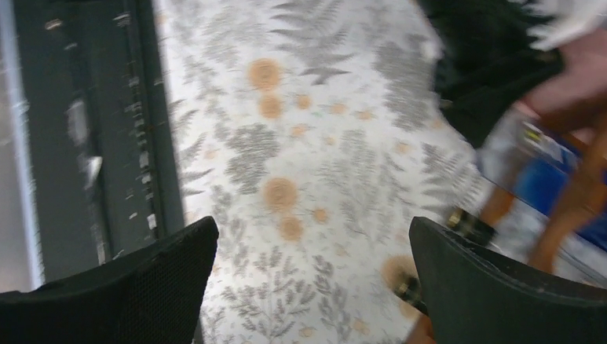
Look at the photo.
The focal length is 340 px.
What is the distance between the camera and the surface at (546, 89)?
Answer:
0.379 m
Determine the distance from the surface at (400, 334) to the surface at (546, 89).
Answer:
0.333 m
I'd like the distance from the camera to the surface at (54, 118).
Answer:
0.387 m
How far is the surface at (54, 118) away from the surface at (194, 184)?
Answer:
0.169 m
If I'm looking through this camera, how far away is the surface at (402, 129)?
Answer:
0.425 m
How far away from the viewer does the surface at (442, 142) sit?
Answer:
0.428 m
